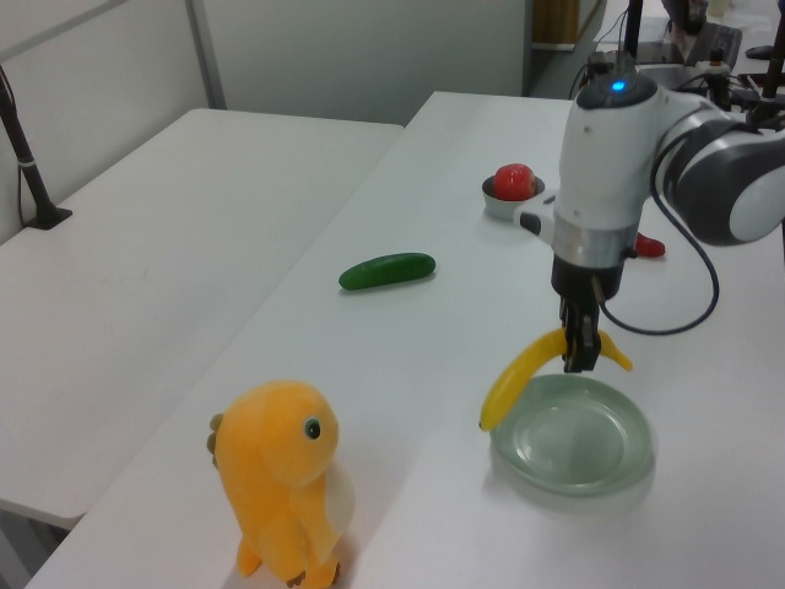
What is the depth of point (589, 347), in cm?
80.9
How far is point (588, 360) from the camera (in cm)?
84.6
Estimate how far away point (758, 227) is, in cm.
65.9
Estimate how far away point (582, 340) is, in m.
0.812
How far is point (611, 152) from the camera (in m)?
0.683
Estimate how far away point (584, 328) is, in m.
0.816
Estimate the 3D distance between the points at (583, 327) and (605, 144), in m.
0.220
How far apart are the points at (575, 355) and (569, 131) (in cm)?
25.6
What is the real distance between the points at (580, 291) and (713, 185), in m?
0.189
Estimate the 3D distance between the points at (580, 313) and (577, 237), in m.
0.102
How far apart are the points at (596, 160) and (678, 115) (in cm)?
9.4
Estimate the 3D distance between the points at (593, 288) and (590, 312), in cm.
3.3
